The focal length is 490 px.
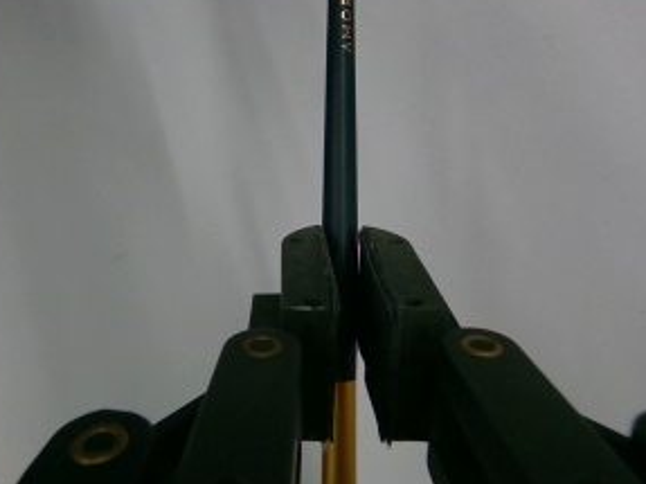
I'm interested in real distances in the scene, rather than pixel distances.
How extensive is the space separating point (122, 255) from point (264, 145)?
0.07m

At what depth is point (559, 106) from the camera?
220 millimetres

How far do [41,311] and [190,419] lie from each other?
14.7 centimetres

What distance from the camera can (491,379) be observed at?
6.5 centimetres

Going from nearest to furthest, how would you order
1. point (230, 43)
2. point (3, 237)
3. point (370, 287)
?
point (370, 287) → point (3, 237) → point (230, 43)

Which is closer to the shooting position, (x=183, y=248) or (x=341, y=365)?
(x=341, y=365)

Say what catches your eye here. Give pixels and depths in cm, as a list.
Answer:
- pencil (341, 138): 9.1 cm

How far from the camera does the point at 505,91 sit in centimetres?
22.0

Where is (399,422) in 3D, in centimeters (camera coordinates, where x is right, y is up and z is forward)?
(1.2, -2.9, 7.8)

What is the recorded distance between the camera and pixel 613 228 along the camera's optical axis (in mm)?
210

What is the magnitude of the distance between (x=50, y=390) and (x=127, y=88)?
0.410 feet

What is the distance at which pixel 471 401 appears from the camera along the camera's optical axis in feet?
0.20

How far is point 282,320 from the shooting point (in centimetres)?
7.5

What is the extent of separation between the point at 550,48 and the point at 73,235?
8.78 inches

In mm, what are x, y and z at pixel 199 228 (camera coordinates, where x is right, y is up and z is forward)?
(-50, 5, 194)

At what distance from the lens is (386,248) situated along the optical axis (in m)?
0.09

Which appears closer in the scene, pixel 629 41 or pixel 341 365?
pixel 341 365

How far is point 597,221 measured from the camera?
210mm
